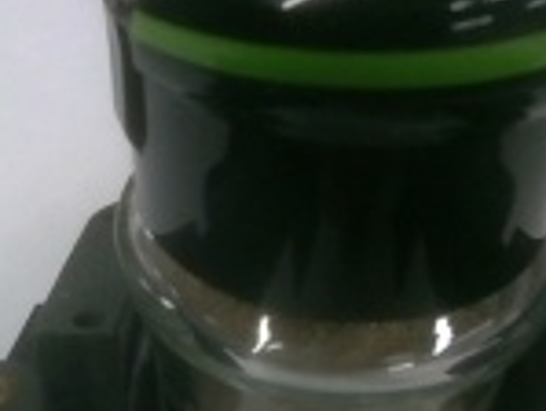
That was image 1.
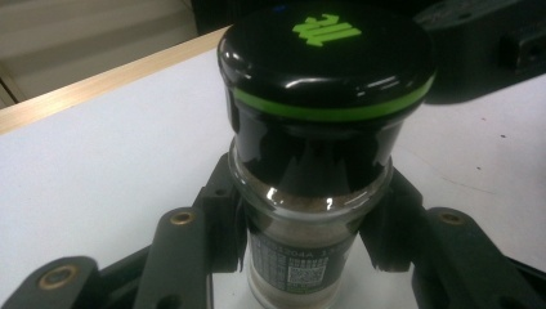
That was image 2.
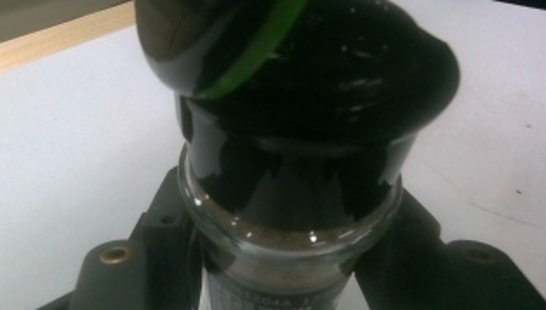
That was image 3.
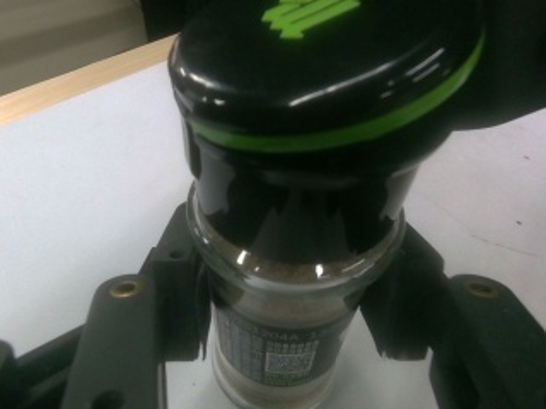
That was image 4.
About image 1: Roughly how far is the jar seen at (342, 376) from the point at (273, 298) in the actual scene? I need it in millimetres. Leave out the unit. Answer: 7
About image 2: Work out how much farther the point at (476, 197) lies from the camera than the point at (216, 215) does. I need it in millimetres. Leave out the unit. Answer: 88
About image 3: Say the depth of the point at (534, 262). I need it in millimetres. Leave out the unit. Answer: 158
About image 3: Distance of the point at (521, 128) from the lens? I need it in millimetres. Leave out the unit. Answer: 230
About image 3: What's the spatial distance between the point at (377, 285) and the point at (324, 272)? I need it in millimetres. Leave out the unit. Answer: 19
